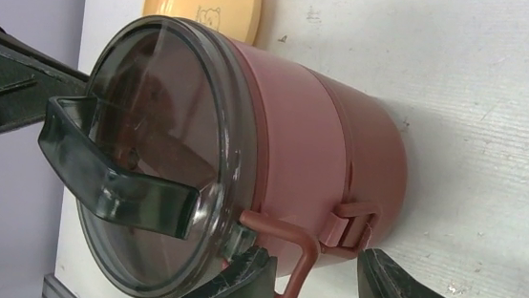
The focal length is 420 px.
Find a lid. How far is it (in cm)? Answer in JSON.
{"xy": [147, 143], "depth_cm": 21.6}
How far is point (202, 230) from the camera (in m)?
0.176
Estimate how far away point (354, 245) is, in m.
0.251
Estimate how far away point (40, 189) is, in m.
0.687
